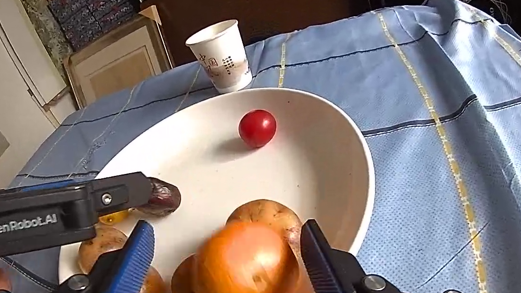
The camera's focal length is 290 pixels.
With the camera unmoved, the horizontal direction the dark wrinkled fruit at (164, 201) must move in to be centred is right.
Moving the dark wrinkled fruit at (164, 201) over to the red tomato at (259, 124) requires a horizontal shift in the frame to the right.
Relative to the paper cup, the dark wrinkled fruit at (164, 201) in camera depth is closer.
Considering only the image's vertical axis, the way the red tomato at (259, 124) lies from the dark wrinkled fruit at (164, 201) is up.
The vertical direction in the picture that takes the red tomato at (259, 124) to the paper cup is up.
